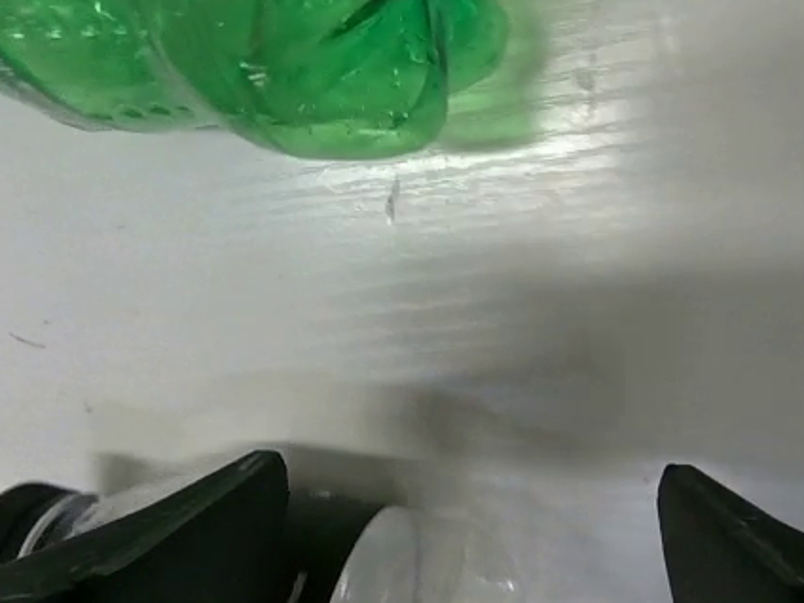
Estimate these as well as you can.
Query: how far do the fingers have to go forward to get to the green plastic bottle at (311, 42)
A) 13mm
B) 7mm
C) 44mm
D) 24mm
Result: D
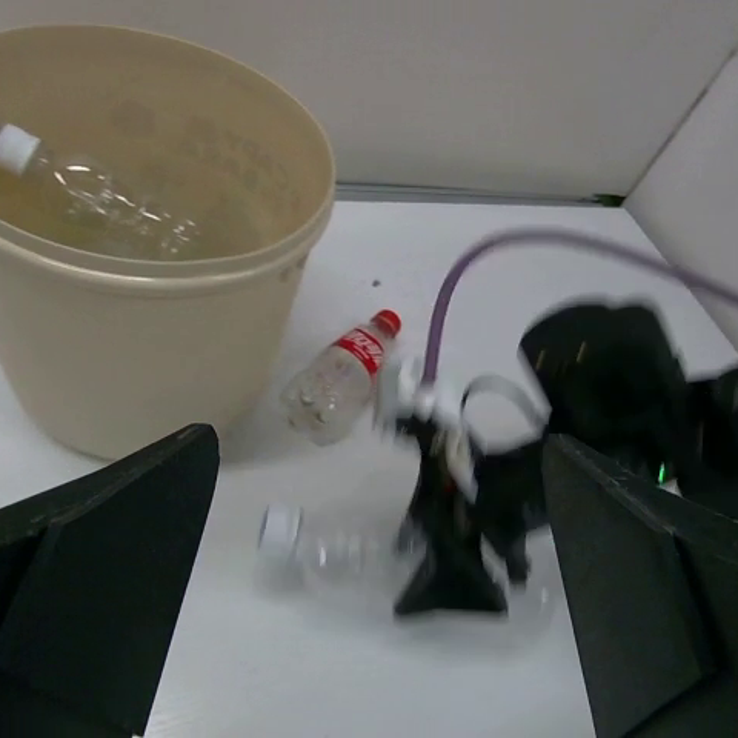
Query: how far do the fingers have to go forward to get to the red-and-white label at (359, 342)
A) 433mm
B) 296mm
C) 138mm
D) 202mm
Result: B
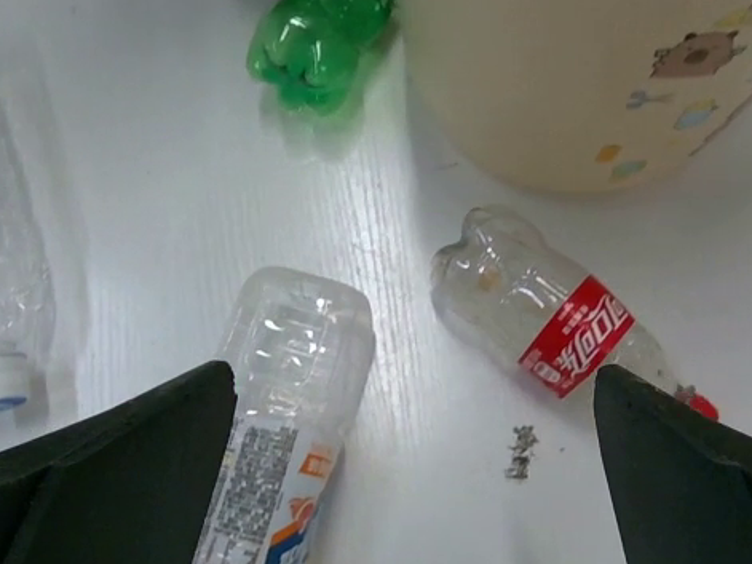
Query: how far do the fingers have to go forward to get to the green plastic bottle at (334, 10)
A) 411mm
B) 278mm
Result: B
